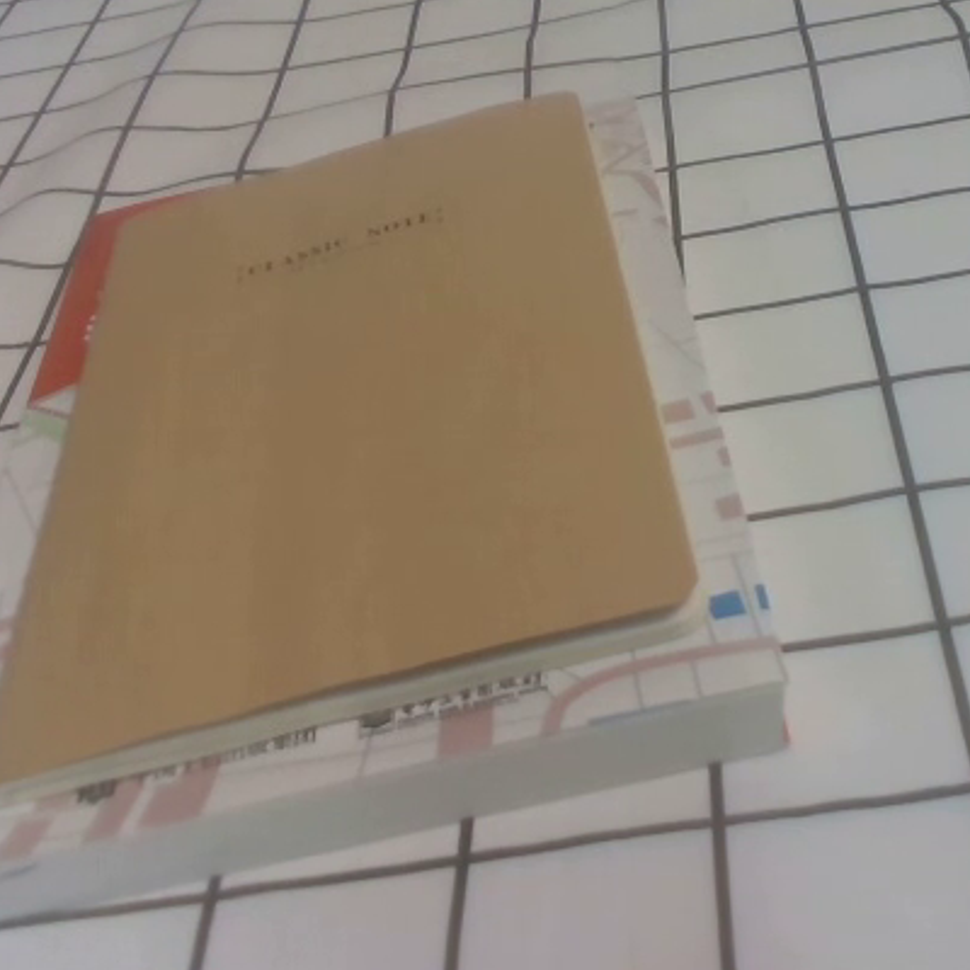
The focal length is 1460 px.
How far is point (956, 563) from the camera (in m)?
0.30
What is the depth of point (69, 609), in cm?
30.7
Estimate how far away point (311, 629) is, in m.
0.29
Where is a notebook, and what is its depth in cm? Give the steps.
Location: (364, 478)
Edge pixels: (46, 509), (640, 358)
Span in pixels = sqrt((640 - 46)^2 + (509 - 358)^2) = 613 px
True span: about 13.9 cm
Distance from the camera = focal length * true span / span in pixels = 1460 * 13.9 / 613 = 33.1 cm
